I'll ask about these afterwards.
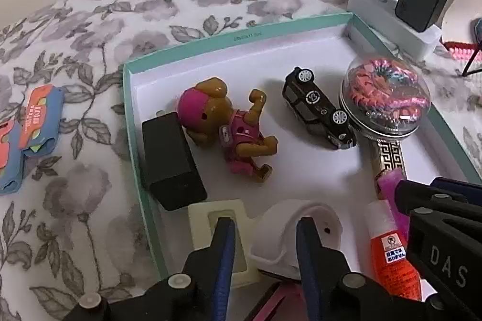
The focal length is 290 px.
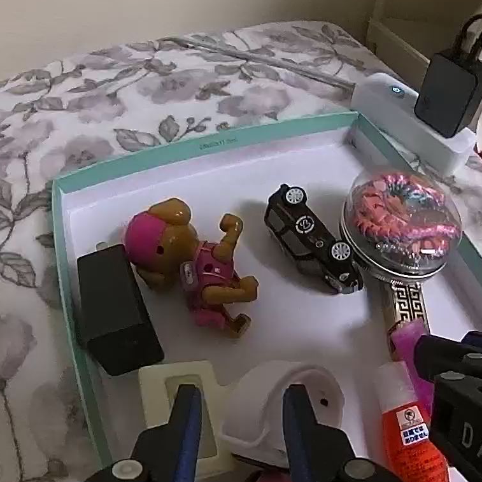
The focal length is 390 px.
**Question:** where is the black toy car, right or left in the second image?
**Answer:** right

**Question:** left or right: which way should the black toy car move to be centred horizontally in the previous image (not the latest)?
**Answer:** left

